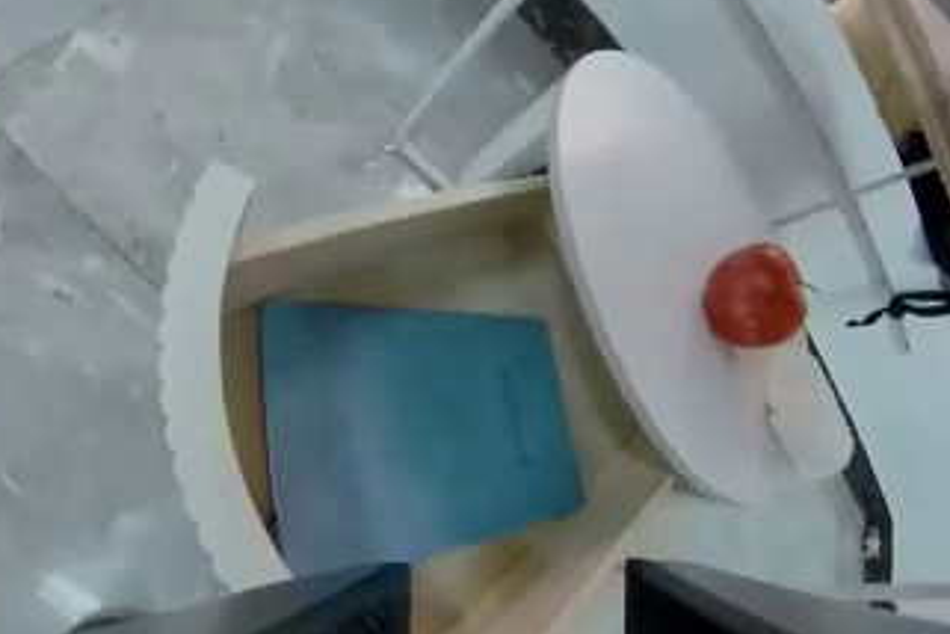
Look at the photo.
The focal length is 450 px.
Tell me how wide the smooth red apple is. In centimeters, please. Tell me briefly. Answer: Maybe 7.5 centimetres.
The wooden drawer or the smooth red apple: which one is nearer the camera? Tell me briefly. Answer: The wooden drawer.
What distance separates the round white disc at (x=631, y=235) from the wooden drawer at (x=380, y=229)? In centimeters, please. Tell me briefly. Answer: Just about 16.8 centimetres.
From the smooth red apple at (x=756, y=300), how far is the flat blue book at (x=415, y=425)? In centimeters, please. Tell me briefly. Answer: Looks like 25.6 centimetres.
